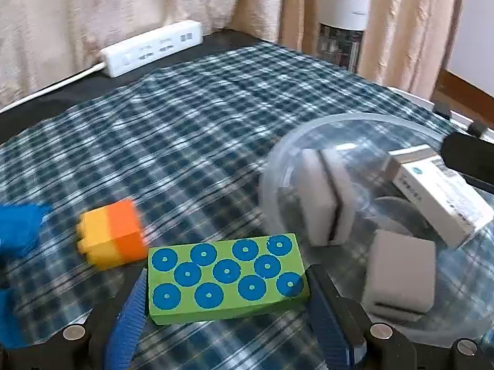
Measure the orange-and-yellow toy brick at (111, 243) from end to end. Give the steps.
True size ~ 4.3 cm
Opposite edges: (102, 206), (118, 266)
Apparent size = sqrt((118 - 102)**2 + (266 - 206)**2) = 62 px
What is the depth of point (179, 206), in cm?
24.3
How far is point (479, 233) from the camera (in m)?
0.210
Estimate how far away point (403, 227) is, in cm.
22.0
